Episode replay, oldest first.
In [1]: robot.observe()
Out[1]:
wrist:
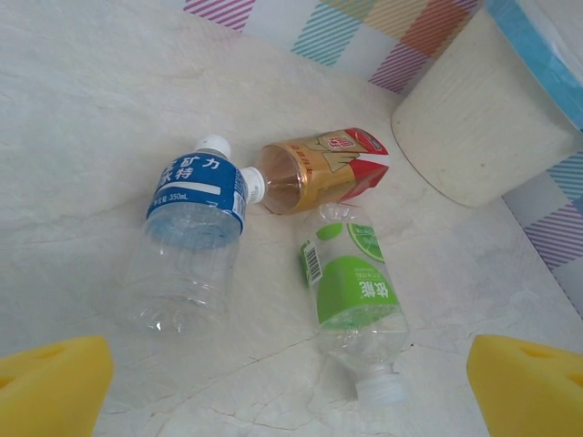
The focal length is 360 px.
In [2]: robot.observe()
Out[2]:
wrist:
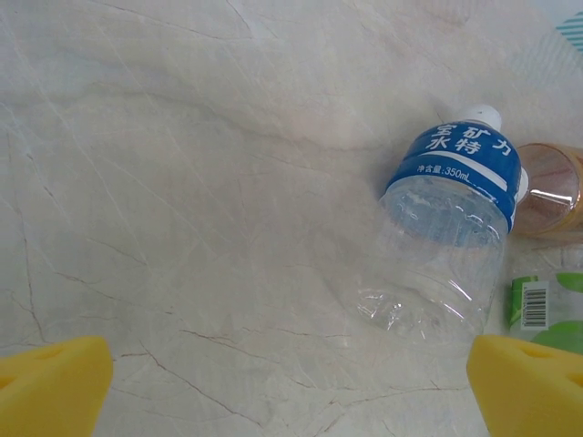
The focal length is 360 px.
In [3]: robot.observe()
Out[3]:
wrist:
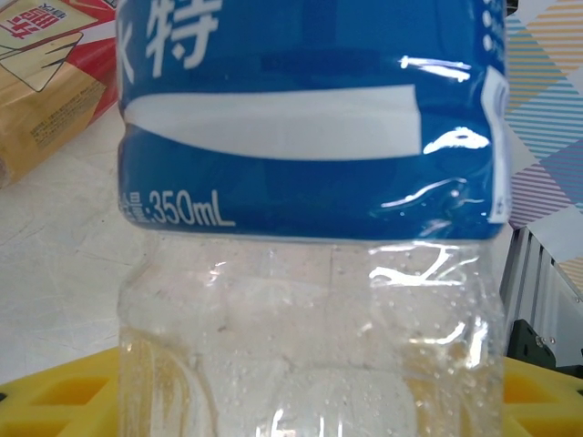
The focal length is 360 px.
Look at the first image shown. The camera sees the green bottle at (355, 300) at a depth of 10.2 inches.
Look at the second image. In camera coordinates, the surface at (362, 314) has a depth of 7.7 inches.
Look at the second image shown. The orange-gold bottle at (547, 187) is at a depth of 9.0 inches.
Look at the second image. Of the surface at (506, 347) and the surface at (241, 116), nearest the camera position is the surface at (506, 347).
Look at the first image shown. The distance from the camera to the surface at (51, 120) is 10.8 inches.
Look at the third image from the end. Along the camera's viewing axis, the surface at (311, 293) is 11.9 inches out.
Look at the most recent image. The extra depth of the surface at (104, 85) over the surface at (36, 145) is 1.3 inches.
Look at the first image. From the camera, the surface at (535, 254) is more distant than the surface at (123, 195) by 12.9 inches.
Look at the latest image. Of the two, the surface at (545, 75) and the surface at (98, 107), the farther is the surface at (545, 75).
